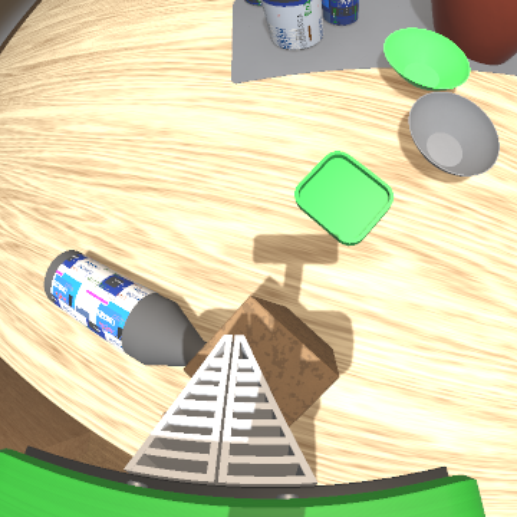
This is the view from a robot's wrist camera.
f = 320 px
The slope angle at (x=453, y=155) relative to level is 1 degree.
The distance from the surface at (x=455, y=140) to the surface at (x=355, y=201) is 5.7 inches.
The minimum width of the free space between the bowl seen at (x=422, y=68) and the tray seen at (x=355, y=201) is 4.4 inches.
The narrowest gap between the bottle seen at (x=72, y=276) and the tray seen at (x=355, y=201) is 5.7 inches.
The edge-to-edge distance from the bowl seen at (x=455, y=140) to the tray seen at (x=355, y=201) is 1.8 inches.
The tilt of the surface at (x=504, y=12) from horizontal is 86 degrees.
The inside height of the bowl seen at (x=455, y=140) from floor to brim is 1.5 inches.
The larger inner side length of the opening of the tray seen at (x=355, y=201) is 3.0 inches.
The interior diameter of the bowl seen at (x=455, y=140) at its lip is 3.9 inches.
